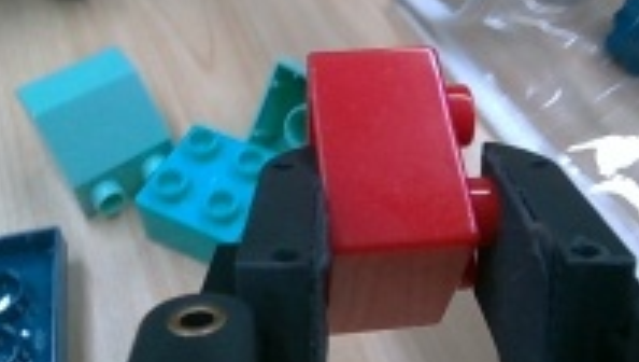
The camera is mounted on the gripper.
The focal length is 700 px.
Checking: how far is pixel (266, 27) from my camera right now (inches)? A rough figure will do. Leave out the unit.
10
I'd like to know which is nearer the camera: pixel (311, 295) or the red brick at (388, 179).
pixel (311, 295)
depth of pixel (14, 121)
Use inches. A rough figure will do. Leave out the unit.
9
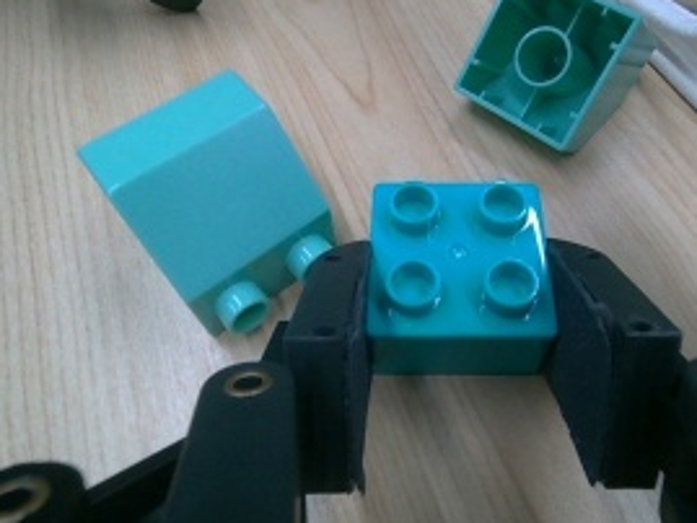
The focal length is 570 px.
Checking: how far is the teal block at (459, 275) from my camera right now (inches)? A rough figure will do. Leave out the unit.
3
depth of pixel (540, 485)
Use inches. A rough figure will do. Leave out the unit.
4
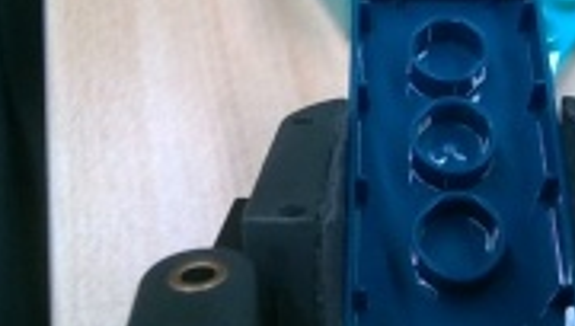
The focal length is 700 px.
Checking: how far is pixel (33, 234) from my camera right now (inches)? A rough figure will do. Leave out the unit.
9
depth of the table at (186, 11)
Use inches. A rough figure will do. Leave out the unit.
7
